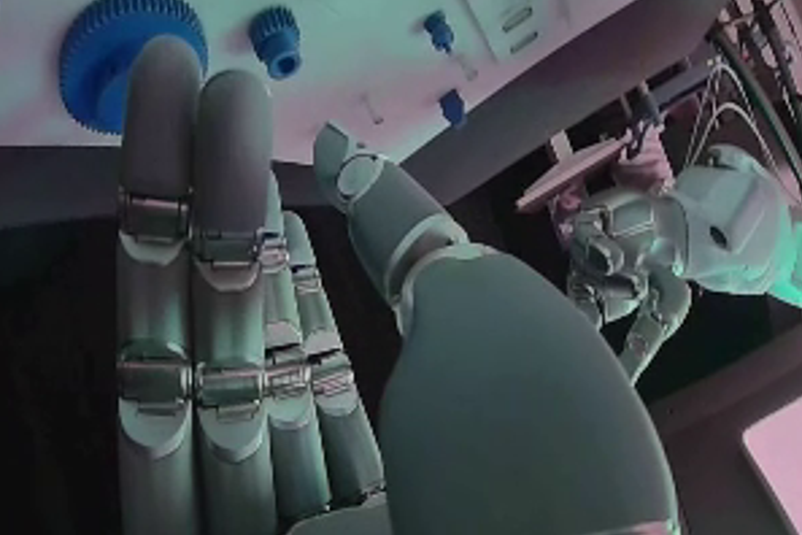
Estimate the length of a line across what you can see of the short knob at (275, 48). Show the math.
Physical size ≈ 2.7 cm
Edges: (272, 9), (278, 79)
Size in the image = √((278 − 272)² + (79 − 9)²) = 70 px
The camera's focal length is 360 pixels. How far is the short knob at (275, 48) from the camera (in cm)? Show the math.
Distance = focal length × physical size ÷ size in the image = 360 × 2.7 ÷ 70 = 13.9 cm
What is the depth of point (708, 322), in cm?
223.6
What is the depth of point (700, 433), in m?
1.84
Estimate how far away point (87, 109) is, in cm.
11.0
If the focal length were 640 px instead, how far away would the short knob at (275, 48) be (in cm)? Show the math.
Distance = focal length × physical size ÷ size in the image = 640 × 2.7 ÷ 70 = 24.7 cm
